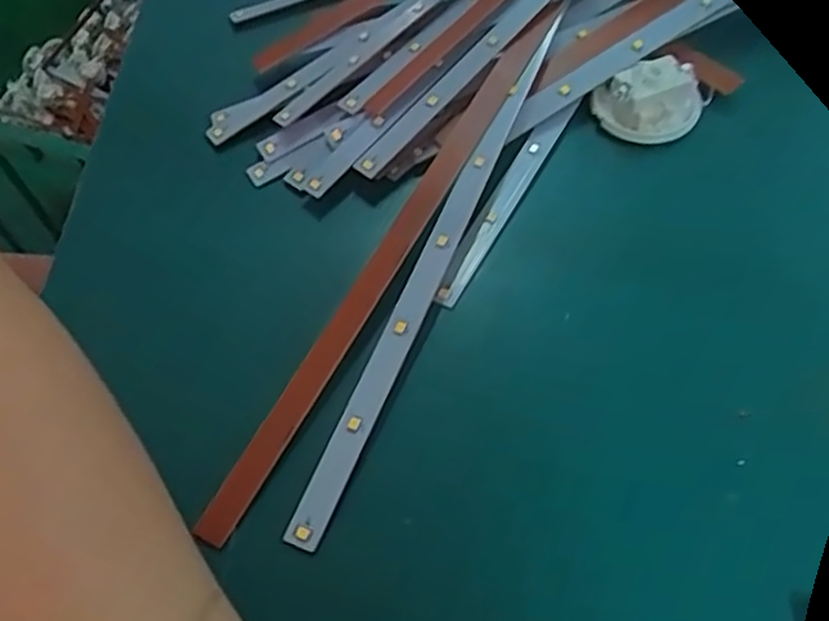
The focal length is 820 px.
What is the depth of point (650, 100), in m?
0.279
